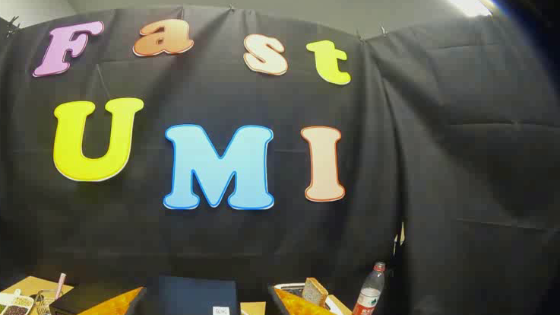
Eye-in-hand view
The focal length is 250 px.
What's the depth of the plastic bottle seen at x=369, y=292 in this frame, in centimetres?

around 53.9 cm

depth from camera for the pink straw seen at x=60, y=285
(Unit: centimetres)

around 32.0 cm

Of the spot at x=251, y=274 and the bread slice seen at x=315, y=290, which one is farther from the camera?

the spot at x=251, y=274

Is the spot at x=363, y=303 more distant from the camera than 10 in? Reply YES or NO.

YES

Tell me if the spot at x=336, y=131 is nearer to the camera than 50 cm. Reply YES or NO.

NO

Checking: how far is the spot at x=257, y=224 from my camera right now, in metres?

around 0.733 m

